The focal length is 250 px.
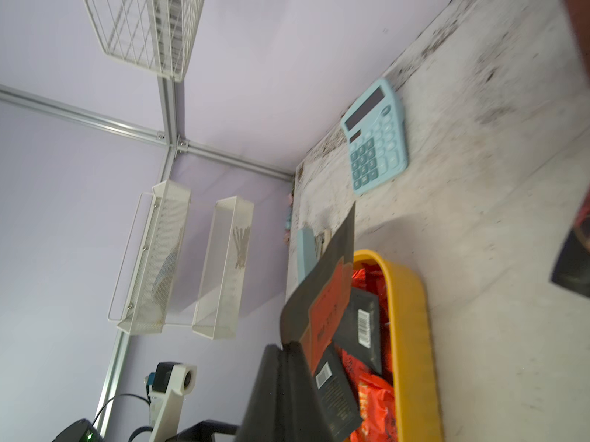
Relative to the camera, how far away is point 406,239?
1.132ft

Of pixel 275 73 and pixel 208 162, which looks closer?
pixel 275 73

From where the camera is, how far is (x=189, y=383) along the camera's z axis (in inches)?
13.29

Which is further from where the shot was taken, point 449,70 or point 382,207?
point 382,207

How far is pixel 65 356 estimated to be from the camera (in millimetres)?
559

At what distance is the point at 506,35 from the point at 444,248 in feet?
0.713

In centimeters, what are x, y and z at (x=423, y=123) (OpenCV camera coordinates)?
(17.6, -12.6, 35.2)

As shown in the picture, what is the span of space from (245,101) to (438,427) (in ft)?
1.946

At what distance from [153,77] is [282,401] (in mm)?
631

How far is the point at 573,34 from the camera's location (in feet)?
0.684

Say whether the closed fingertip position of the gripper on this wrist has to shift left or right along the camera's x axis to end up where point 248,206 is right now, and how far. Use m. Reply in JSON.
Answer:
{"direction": "left", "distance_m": 0.122}

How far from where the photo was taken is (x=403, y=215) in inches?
14.08

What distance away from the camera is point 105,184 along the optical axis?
0.653m

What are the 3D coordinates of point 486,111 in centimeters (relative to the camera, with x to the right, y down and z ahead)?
(20.4, -10.9, 27.5)

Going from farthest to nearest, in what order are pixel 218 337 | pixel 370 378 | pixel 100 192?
pixel 100 192 → pixel 218 337 → pixel 370 378

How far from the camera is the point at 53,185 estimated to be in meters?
0.606

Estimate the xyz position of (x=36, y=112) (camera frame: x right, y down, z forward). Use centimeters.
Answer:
(-69.6, -27.1, 61.8)

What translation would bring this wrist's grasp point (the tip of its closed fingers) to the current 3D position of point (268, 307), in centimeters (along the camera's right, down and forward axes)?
(-8.0, 20.4, 68.5)

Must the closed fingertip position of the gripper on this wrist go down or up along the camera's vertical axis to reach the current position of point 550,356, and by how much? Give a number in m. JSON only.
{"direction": "down", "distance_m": 0.046}

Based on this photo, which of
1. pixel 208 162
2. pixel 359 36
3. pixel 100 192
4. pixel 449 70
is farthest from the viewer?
pixel 208 162

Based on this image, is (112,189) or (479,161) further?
(112,189)

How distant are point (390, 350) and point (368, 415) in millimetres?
71

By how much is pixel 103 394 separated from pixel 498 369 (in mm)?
760

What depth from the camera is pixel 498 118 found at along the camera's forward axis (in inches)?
10.38

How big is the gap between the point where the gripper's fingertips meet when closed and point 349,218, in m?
0.064

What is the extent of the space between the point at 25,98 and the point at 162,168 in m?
0.366

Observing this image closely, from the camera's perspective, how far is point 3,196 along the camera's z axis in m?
0.563
